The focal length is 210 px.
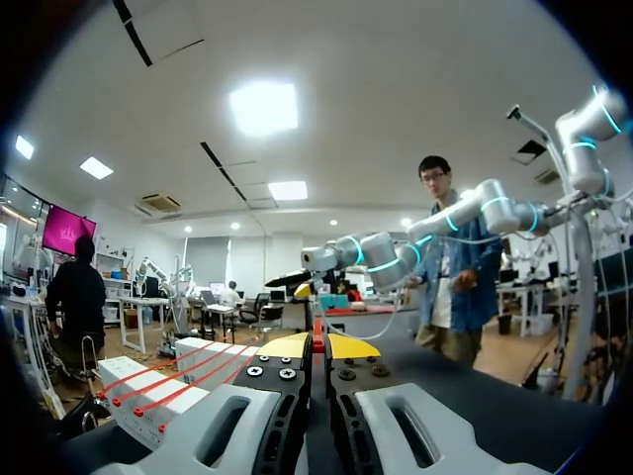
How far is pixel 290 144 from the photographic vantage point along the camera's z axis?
2284mm

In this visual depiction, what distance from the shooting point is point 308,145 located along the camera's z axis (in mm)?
2323

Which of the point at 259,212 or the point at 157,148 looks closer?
the point at 157,148

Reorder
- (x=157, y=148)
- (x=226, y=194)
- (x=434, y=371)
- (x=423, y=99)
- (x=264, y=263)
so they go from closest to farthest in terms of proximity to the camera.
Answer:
(x=434, y=371) < (x=423, y=99) < (x=157, y=148) < (x=226, y=194) < (x=264, y=263)

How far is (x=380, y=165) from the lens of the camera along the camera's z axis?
2.760 meters

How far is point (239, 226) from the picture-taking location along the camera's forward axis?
478.5 cm

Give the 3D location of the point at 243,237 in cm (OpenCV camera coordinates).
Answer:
(-214.9, -19.0, 555.1)

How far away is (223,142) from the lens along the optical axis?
2.052 m

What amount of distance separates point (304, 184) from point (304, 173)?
11.99 inches

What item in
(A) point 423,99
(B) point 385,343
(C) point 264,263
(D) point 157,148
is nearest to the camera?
(B) point 385,343

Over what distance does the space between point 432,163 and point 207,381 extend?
126.1 cm

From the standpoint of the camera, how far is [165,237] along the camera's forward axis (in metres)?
4.681

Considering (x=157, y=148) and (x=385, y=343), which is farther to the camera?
(x=157, y=148)

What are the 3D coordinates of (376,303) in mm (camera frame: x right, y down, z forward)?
(781, 829, 2823)

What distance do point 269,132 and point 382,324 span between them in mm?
2267

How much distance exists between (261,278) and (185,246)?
2.826m

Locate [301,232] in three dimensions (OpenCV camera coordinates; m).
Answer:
(-0.515, -0.328, 5.378)

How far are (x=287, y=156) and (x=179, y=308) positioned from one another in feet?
8.199

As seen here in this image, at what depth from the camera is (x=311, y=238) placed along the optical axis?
5439 millimetres

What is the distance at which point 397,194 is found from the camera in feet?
12.063

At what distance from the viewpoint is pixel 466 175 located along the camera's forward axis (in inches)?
111.00

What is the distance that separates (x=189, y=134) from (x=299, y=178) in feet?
5.727

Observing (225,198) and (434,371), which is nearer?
(434,371)
